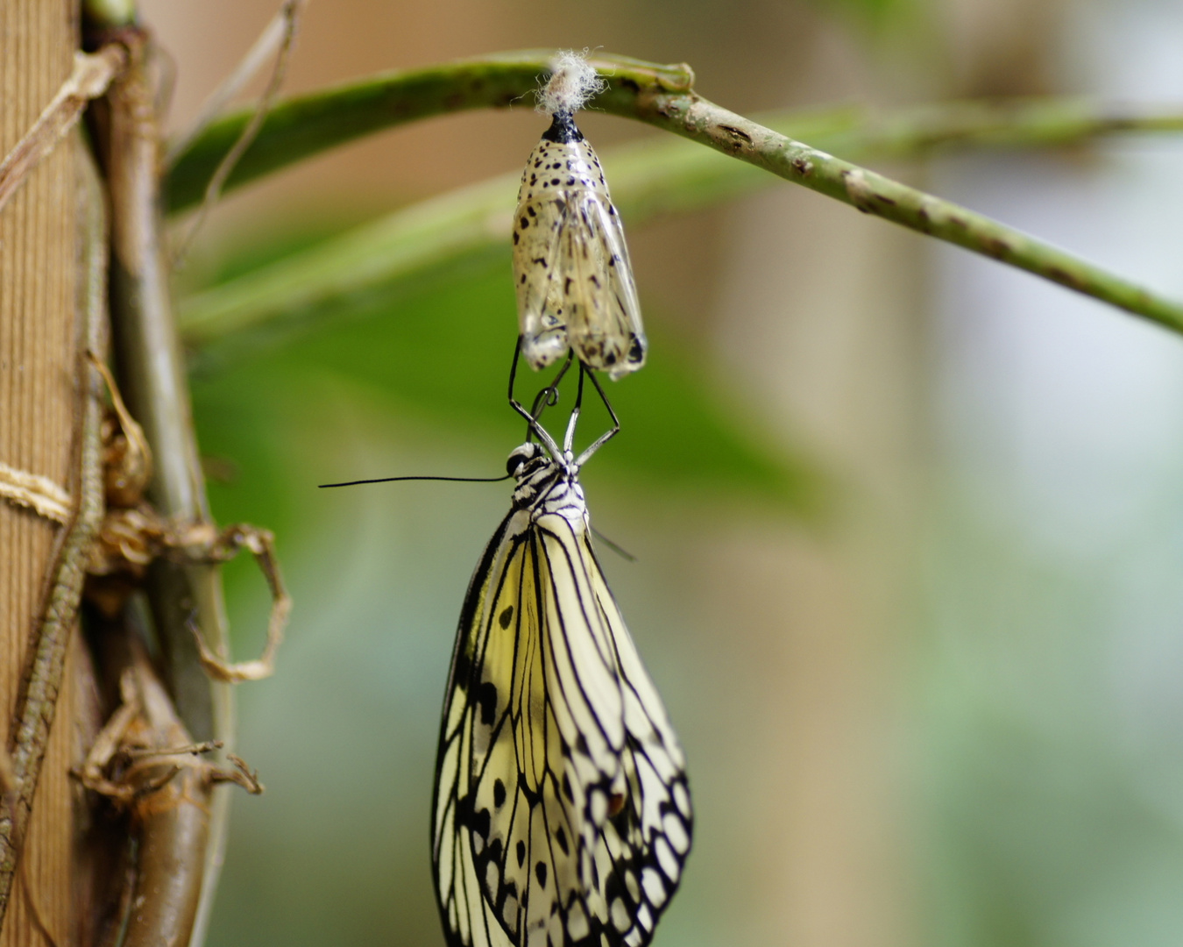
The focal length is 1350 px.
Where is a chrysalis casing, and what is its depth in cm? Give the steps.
Position in the image: (573, 260)
Opposite edges: (554, 116), (591, 367)
Size in the image = √((591 − 554)² + (367 − 116)²) = 254 px
Real size ≈ 2.8 cm
Distance from the camera = focal length × real size ÷ size in the image = 1350 × 2.8 ÷ 254 = 14.9 cm
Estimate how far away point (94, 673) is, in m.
0.183
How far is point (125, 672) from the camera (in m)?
0.182
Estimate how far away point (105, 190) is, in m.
0.190
